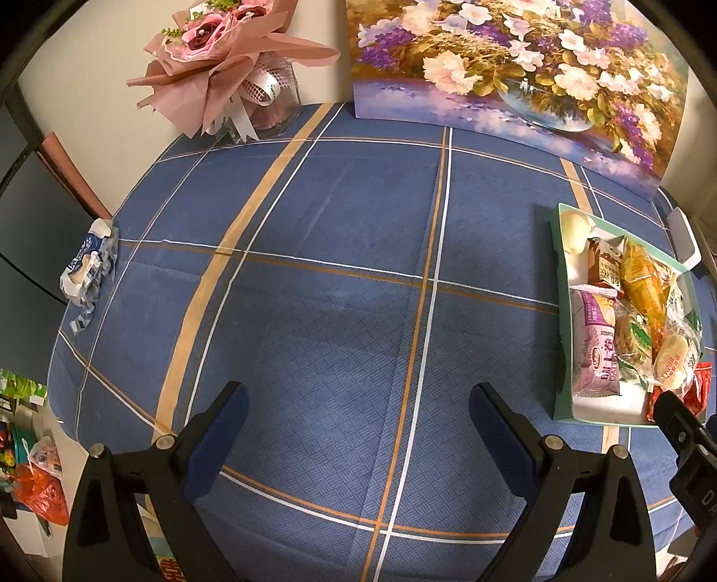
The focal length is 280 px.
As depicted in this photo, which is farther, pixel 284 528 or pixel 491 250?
pixel 491 250

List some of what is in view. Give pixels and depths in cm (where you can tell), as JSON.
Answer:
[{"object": "pink bouquet", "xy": [223, 58]}, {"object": "blue-white wrapper", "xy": [87, 268]}, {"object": "tray", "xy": [562, 313], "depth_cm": 20.4}]

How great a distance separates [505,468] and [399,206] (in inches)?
10.72

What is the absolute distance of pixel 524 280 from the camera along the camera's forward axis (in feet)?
0.767

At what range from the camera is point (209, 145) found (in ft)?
1.410

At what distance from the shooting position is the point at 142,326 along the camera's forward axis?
264 mm

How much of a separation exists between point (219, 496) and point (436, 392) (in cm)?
21.3

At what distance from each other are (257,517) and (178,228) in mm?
374

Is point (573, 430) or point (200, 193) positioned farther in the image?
point (200, 193)

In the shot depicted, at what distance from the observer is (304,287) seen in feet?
0.846

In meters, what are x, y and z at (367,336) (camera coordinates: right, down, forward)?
(0.008, 0.025, 0.230)

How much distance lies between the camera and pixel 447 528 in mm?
154

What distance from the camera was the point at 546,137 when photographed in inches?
11.81

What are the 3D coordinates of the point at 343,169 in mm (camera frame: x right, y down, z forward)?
(-18, -179, 327)

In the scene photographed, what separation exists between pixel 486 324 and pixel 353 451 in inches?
6.05

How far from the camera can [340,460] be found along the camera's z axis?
190 millimetres

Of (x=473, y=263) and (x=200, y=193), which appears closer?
(x=473, y=263)

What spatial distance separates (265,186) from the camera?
0.332m
